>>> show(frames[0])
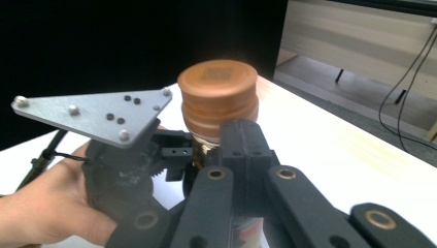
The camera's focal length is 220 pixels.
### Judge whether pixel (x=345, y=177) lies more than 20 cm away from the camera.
yes

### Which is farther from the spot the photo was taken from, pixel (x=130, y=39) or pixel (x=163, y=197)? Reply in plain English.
Pixel (x=130, y=39) is further away.

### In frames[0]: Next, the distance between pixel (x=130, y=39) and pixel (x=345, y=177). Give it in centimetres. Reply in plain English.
Straight line: 101.5 cm.

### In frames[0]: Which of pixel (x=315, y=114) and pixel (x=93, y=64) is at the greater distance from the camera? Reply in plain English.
That would be pixel (x=93, y=64).

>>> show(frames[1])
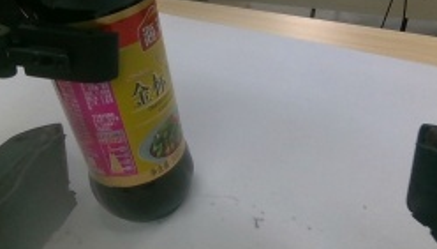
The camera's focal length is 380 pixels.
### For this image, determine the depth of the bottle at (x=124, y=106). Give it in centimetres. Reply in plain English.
Somewhere near 18.3 cm.

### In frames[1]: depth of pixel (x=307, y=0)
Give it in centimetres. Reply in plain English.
I'd estimate 152.0 cm.

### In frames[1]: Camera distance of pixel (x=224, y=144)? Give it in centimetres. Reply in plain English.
Roughly 28.9 cm.

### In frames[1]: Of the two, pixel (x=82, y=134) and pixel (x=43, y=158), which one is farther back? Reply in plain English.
Farther: pixel (x=82, y=134)

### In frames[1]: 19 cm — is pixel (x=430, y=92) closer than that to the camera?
no

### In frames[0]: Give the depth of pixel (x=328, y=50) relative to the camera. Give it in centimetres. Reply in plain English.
Approximately 139.6 cm.

